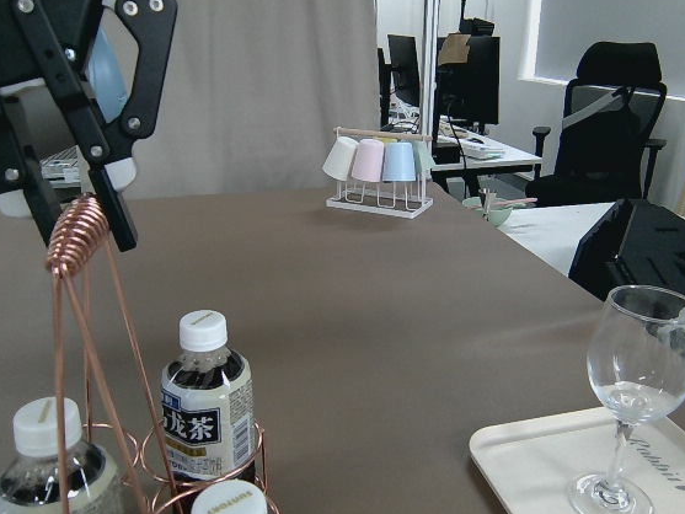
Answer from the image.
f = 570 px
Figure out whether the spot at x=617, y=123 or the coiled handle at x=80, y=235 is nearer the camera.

The coiled handle at x=80, y=235, by the look of it.

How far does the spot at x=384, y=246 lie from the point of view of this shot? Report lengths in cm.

111.0 centimetres from the camera.

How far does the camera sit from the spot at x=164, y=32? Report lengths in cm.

Around 23.2 centimetres.

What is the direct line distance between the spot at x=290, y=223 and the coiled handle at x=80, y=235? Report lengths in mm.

Somewhere around 1029 millimetres.

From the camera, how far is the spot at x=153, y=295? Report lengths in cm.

Around 91.5 centimetres.

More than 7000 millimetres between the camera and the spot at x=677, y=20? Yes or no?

no

